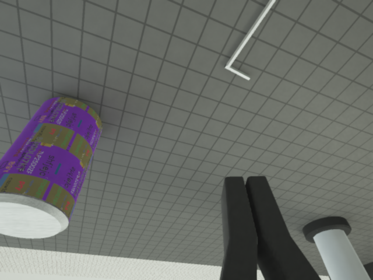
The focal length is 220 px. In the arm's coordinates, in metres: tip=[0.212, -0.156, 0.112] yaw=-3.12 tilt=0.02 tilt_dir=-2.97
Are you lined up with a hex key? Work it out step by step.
Hex key: pixel (245, 40)
Spot straight below the gripper: (209, 60)
Gap right in the image ≈ 0.031 m
Gap up in the image ≈ 0.018 m
Image right, in the arm's axes = (cos(yaw), sin(yaw)) = (cos(-3.12), sin(-3.12)) = (-1.000, -0.022)
Image up, in the arm's axes = (-sin(yaw), cos(yaw)) = (0.022, -1.000)
Move = gap right · image right + gap up · image up = 0.031 · (-1.000, -0.022) + 0.018 · (0.022, -1.000) = (-0.031, -0.019) m
Target = tip + move = (0.212, -0.156) + (-0.031, -0.019) = (0.181, -0.175) m
Distance to move = √((-0.031)² + (-0.019)²) = 0.036 m
Lined up (within 0.02 m)? 0.036 ≥ 0.02, so no
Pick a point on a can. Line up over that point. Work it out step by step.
Can: pixel (47, 168)
Spot straight below the gripper: (209, 60)
Gap right in the image ≈ -0.131 m
Gap up in the image ≈ -0.040 m
Image right, in the arm's axes = (cos(yaw), sin(yaw)) = (cos(-3.12), sin(-3.12)) = (-1.000, -0.022)
Image up, in the arm's axes = (-sin(yaw), cos(yaw)) = (0.022, -1.000)
Move = gap right · image right + gap up · image up = -0.131 · (-1.000, -0.022) + (-0.040) · (0.022, -1.000) = (0.130, 0.043) m
Target = tip + move = (0.212, -0.156) + (0.130, 0.043) = (0.342, -0.113) m
Distance to move = √(0.130² + 0.043²) = 0.137 m
Already lined up (within 0.02 m)? 0.137 ≥ 0.02, so no
